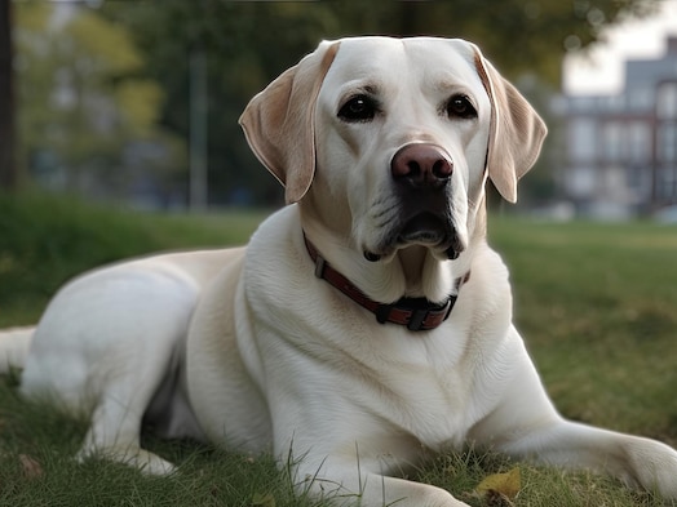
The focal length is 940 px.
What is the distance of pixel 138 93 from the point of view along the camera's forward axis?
35650 millimetres

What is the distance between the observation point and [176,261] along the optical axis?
4191 millimetres

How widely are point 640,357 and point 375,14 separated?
8529 millimetres

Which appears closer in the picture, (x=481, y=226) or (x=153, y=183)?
(x=481, y=226)

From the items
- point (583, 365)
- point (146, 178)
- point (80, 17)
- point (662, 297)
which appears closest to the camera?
point (583, 365)

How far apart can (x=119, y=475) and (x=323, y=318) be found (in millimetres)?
762

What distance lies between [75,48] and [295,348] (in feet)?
123

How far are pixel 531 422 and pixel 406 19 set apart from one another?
1190 cm

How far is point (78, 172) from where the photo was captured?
48.3 meters

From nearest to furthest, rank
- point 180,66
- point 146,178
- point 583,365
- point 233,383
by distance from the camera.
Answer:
point 233,383 → point 583,365 → point 180,66 → point 146,178

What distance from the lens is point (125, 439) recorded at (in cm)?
345

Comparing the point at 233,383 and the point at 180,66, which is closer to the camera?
the point at 233,383

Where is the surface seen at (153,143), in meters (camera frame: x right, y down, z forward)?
(-9.76, -5.79, 49.59)

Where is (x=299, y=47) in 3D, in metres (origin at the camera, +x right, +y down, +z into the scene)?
(-0.52, -2.75, 12.49)

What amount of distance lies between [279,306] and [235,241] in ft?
26.2

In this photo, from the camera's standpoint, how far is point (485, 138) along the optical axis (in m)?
2.82

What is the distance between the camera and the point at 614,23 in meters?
11.9

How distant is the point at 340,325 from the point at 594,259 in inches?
332

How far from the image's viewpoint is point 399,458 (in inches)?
112

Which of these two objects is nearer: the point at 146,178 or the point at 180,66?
the point at 180,66

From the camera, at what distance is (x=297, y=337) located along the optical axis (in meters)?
2.91

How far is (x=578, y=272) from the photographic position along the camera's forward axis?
8.87 metres

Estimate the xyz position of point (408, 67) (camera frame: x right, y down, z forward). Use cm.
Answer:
(20, -54, 272)
